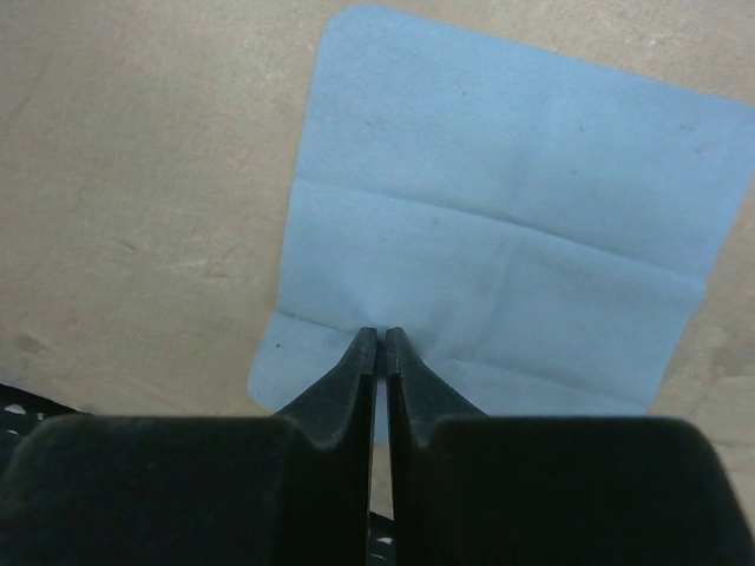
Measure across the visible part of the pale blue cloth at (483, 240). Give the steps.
Real size ≈ 13.6 cm
Endpoints: (289, 200), (705, 287)
Size in the image = sqrt((705 - 289)^2 + (287 - 200)^2) = 425 px
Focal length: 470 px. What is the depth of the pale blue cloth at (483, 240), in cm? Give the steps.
Distance from the camera = focal length * real size / size in the image = 470 * 13.6 / 425 = 15.0 cm
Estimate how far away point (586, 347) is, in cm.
15.3
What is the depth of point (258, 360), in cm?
15.6
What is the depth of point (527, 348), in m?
0.15
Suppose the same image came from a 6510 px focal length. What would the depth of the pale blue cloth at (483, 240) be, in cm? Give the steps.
Distance from the camera = focal length * real size / size in the image = 6510 * 13.6 / 425 = 208.3 cm
